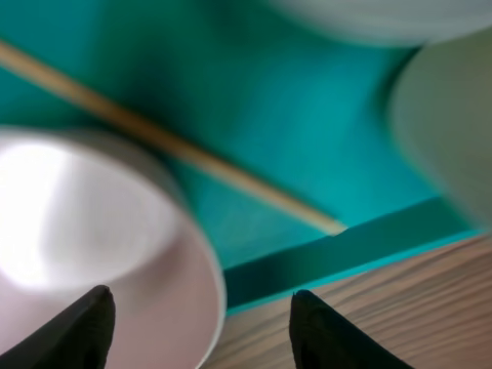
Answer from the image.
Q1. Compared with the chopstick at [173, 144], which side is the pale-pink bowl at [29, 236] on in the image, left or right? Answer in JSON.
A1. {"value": "left"}

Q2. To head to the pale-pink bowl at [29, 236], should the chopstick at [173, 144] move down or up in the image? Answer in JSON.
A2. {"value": "down"}

